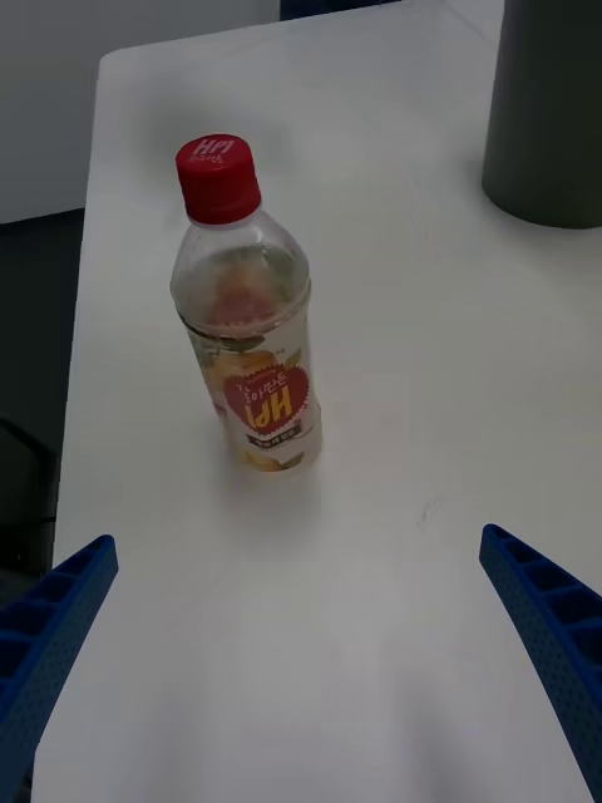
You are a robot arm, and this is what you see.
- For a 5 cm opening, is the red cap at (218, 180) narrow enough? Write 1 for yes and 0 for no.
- 1
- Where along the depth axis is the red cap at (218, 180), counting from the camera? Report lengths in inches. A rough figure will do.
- Around 7 in
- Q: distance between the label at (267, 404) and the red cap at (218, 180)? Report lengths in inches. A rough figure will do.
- Around 5 in
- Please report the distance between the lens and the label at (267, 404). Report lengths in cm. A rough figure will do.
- Around 27 cm
